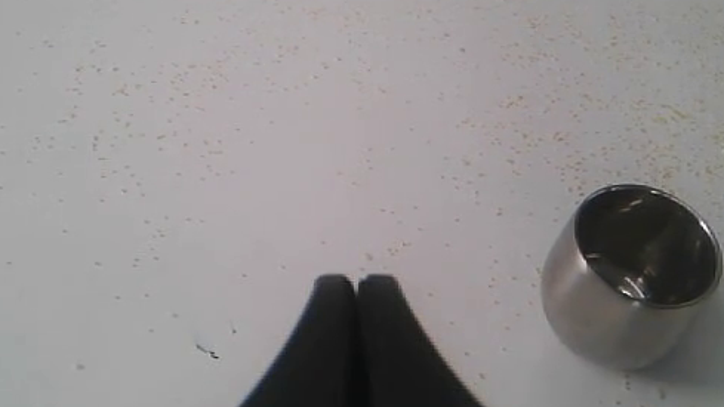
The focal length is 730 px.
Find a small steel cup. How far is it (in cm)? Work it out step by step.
Pixel: (634, 262)
Edges: (572, 350), (680, 201)
Size in the image = sqrt((680 - 572)^2 + (350 - 201)^2) = 184 px
Actual size: about 9.1 cm
Depth = focal length * actual size / size in the image = 730 * 9.1 / 184 = 36.1 cm
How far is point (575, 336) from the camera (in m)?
0.36
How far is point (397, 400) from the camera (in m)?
0.08
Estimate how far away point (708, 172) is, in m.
0.46
